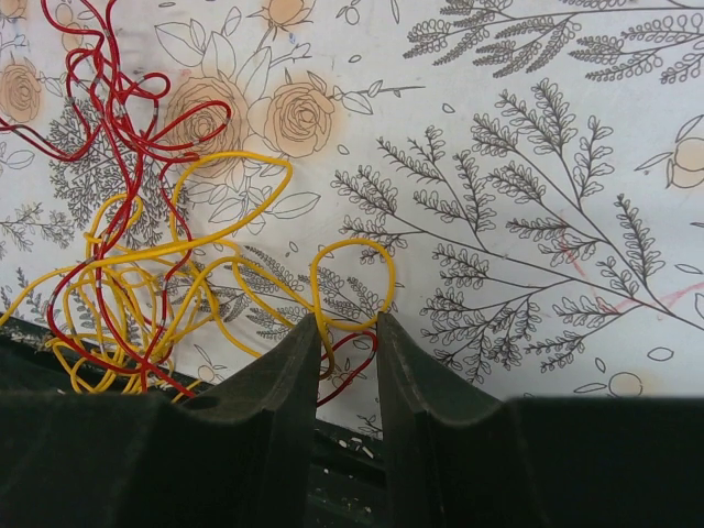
Q: Depth of the spot at pixel column 618, row 380 from the viewer? Tell me briefly.
A: Roughly 133mm from the viewpoint.
Q: Not the pixel distance, the real one: how far is the spot at pixel column 604, row 367 from the spot at pixel column 618, row 380? Tell me briefly.
A: That's roughly 6mm.
Q: Can you tell how far the spot at pixel column 505, row 437 is from the camera? Tell me briefly.
A: Close to 36mm.
Q: distance camera the spot at pixel column 604, row 367
Tell me briefly.
A: It's about 133mm away.
